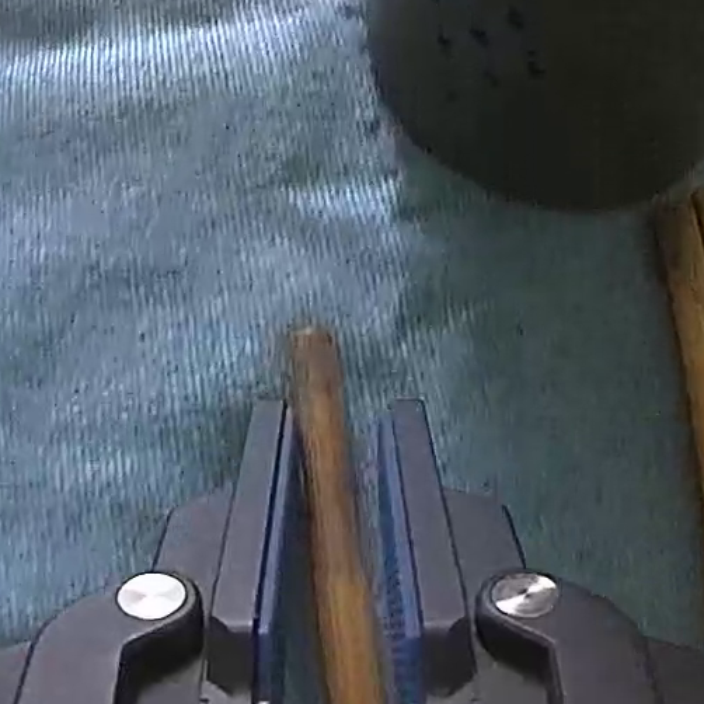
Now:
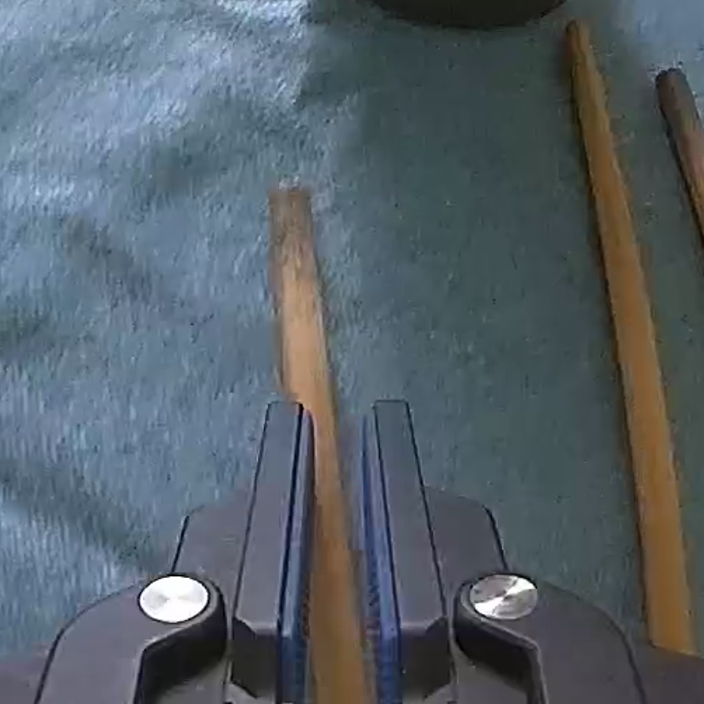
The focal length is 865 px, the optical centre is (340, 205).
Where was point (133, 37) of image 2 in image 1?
[187, 251]
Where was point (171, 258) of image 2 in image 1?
hidden
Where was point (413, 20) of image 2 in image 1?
[525, 202]
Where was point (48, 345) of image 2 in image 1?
hidden
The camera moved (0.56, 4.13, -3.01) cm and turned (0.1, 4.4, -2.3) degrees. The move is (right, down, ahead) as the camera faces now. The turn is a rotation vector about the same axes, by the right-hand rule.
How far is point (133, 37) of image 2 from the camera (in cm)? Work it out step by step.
Match in image 1: (187, 251)
Lens distortion: small
Without the rotation = (187, 251) rotated by (-0.1, -4.4, 2.3) degrees = (116, 246)
Disparity in y = 246 - 37 = 209 px
Pixels from centre = 246 - 205 = 41 px
Depth = (focal length * move down - pixels from centre * move ahead) / disparity = (865 * 4.13 - 41 * (-3.01)) / 209 = (3572.45 - (-123.41)) / 209 = 3695.86 / 209 = 17.7 cm
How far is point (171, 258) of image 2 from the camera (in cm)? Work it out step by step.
Match in image 1: hidden, so can't triangulate
Estimated depth: about 15.0 cm
